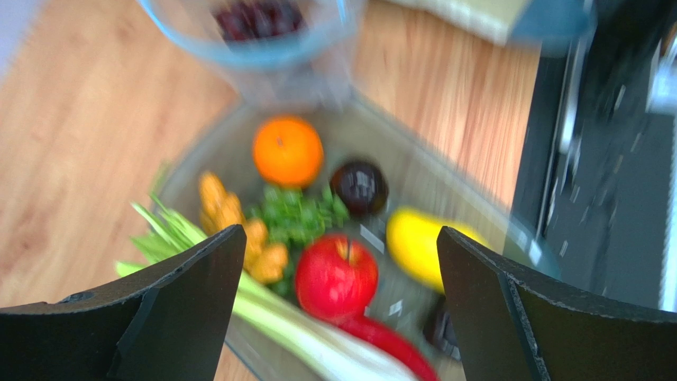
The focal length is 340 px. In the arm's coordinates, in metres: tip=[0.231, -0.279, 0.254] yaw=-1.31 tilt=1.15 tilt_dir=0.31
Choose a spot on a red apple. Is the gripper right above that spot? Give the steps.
Red apple: at (336, 278)
Spot straight below the gripper: (363, 264)
Gap right in the image ≈ -0.023 m
Gap up in the image ≈ -0.012 m
Image right, in the arm's axes = (cos(yaw), sin(yaw)) = (cos(-1.31), sin(-1.31)) = (0.258, -0.966)
Image up, in the arm's axes = (-sin(yaw), cos(yaw)) = (0.966, 0.258)
Move = gap right × image right + gap up × image up = -0.023 × (0.258, -0.966) + (-0.012) × (0.966, 0.258) = (-0.018, 0.019) m
Goal = tip + move = (0.231, -0.279) + (-0.018, 0.019) = (0.213, -0.260) m
Length of the move = √((-0.018)² + 0.019²) = 0.026 m
Lined up (within 0.02 m)? 0.026 ≥ 0.02, so no
